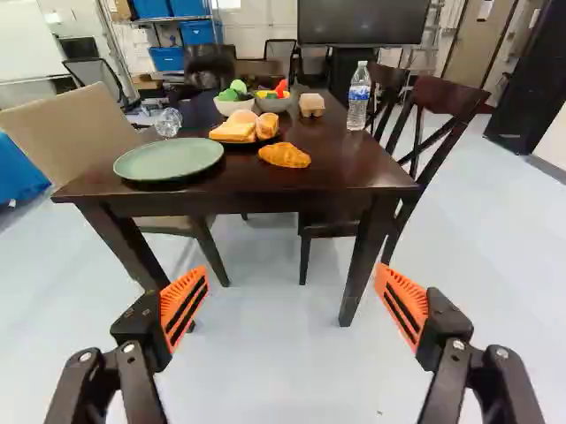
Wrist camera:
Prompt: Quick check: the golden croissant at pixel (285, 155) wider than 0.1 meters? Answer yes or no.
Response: no

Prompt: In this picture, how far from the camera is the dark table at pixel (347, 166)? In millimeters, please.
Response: 523 millimeters

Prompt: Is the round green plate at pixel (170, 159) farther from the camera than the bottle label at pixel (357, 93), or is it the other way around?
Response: the bottle label

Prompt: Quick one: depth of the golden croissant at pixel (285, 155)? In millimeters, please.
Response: 503 millimeters

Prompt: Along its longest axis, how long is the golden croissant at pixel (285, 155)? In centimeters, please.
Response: 13.3 centimeters

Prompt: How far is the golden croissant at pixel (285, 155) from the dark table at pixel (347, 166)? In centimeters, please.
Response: 15.5 centimeters

